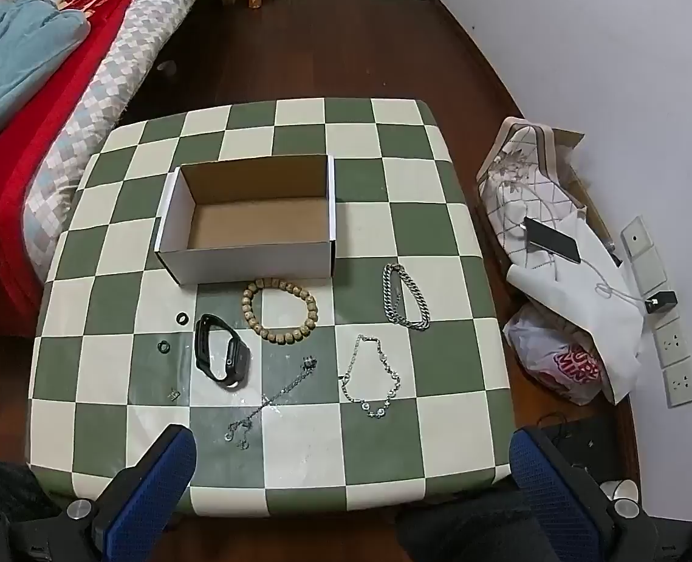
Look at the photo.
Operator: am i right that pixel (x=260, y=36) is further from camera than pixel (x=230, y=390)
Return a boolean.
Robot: true
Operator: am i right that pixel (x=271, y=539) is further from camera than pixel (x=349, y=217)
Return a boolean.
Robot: true
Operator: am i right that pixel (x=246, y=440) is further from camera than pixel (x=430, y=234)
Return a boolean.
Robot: false
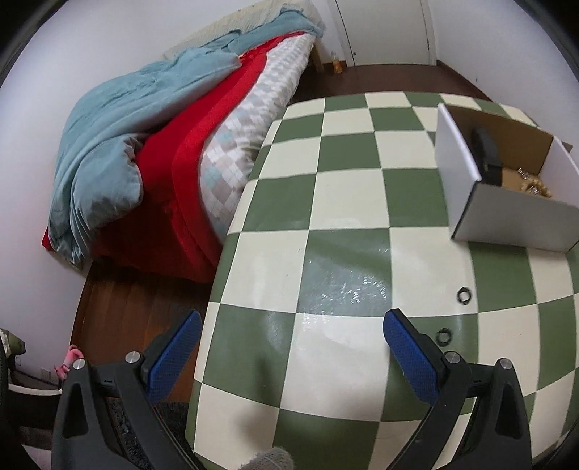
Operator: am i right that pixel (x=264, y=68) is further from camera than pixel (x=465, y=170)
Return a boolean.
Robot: true
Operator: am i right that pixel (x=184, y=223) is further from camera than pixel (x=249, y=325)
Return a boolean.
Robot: true
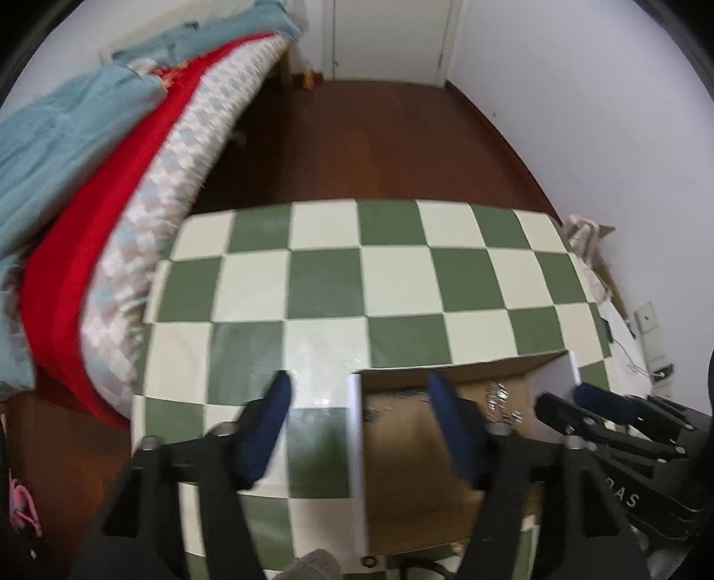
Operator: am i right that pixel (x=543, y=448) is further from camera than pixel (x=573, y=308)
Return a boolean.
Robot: false
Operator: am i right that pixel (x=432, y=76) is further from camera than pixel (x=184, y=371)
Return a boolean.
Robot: true
